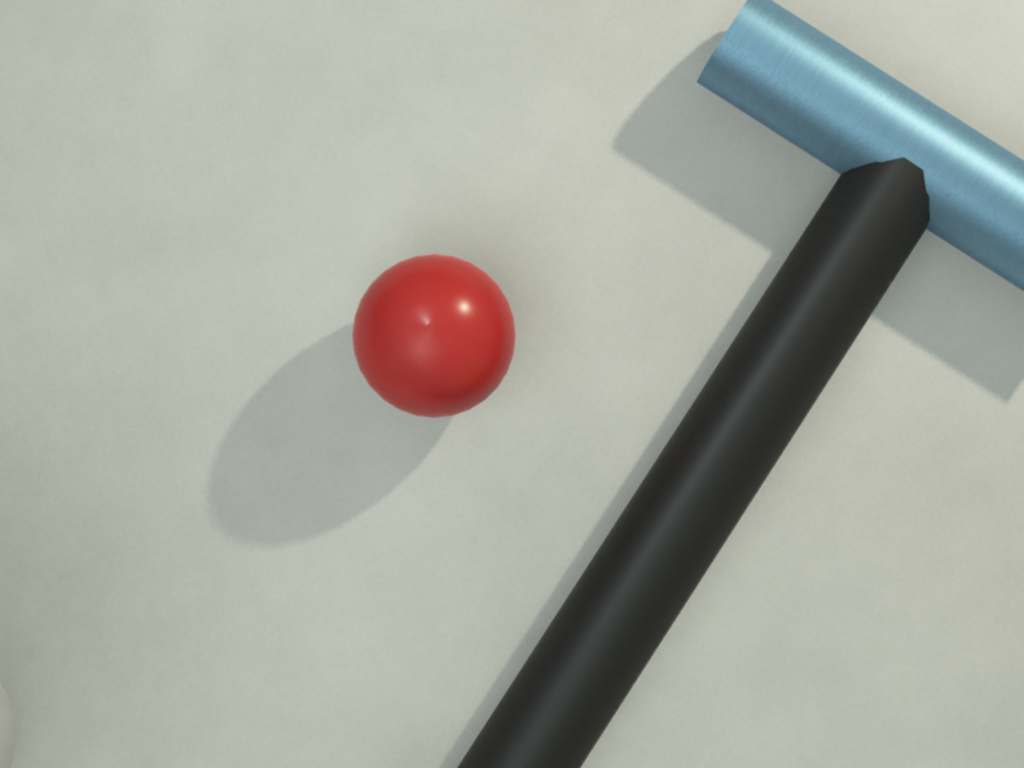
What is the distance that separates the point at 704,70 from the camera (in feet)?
1.412

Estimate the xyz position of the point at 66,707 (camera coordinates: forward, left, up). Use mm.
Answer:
(439, 111, -81)

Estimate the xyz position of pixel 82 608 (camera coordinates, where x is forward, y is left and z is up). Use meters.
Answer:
(0.440, 0.108, -0.056)

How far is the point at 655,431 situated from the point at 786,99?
8.8 cm

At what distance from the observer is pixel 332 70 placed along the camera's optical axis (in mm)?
450

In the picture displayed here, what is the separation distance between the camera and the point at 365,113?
45.0 centimetres

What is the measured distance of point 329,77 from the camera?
45.0cm

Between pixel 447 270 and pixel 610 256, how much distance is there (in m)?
0.053

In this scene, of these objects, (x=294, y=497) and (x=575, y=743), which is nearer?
(x=575, y=743)

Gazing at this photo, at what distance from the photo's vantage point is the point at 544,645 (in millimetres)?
421

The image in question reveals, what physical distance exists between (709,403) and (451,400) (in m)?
0.062

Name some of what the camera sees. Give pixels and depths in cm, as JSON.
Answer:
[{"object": "ball", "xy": [434, 335], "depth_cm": 40.6}]

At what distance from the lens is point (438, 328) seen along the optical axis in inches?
15.97

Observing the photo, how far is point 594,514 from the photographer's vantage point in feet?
1.450

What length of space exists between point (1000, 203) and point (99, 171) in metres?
0.224

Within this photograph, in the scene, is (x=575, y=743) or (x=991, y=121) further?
(x=991, y=121)

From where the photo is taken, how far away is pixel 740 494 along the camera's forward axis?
420 mm

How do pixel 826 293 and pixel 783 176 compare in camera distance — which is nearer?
pixel 826 293
